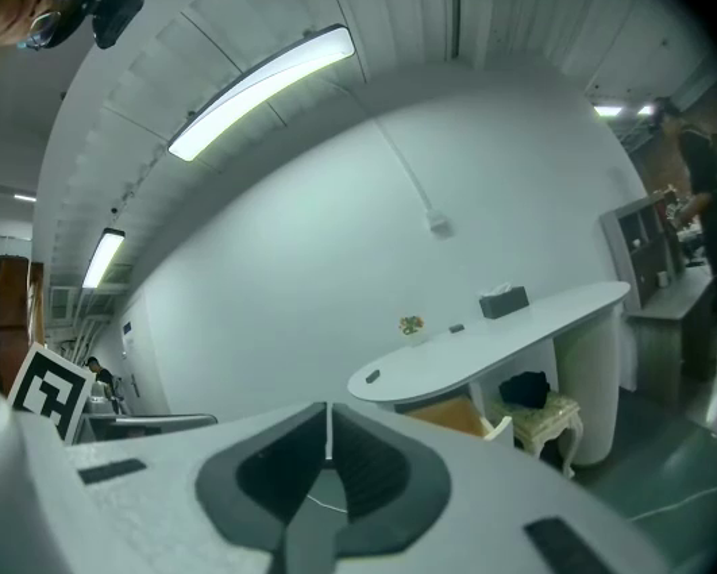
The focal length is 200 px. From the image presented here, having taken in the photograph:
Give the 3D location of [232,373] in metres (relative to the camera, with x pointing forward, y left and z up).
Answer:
(1.287, 0.949, -0.653)

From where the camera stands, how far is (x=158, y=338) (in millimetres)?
1539

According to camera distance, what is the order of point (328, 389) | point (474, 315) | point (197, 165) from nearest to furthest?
point (474, 315), point (328, 389), point (197, 165)

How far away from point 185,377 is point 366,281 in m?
1.913

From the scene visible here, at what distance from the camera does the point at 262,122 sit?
1232 millimetres

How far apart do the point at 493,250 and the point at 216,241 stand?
1.895 meters

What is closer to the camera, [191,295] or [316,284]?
[316,284]

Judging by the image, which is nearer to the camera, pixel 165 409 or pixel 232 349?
pixel 232 349

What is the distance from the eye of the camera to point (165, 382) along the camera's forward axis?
4.899 feet

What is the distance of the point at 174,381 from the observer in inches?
57.19

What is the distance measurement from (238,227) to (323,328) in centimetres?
100.4

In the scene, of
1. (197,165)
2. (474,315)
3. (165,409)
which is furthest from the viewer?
(165,409)

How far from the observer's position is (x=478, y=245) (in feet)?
3.367

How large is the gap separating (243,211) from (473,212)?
1.519 m

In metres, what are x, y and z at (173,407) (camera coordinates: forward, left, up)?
(1.454, 2.001, -1.296)

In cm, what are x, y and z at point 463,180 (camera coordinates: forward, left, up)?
(105.9, -60.6, 60.9)

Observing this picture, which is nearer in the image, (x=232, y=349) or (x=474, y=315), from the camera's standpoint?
(x=474, y=315)

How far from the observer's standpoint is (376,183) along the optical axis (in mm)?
1160

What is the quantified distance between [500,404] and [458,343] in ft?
1.161

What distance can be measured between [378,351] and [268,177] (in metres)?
1.420

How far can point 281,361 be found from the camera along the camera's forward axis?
120.8cm

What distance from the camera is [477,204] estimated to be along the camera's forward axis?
103.9cm

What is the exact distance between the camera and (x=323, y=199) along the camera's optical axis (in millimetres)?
1221
